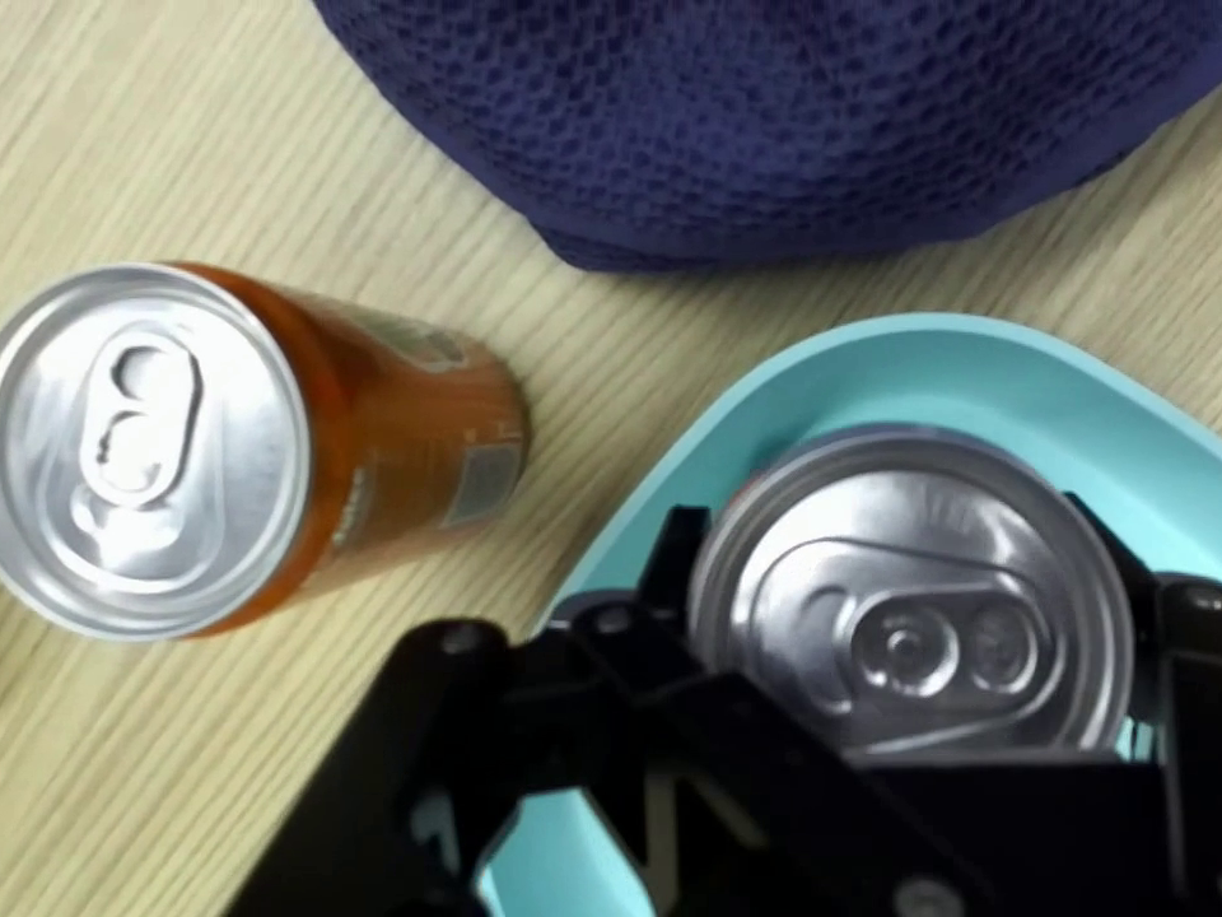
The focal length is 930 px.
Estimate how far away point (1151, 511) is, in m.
0.228
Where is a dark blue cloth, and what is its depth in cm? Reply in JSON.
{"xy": [703, 131], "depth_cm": 18.0}
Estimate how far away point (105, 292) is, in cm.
13.2
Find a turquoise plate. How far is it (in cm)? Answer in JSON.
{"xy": [969, 373], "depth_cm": 22.1}
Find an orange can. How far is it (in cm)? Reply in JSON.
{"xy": [238, 437], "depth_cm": 13.0}
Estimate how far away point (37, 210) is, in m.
0.254
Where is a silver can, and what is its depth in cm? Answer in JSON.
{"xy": [906, 590], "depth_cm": 13.2}
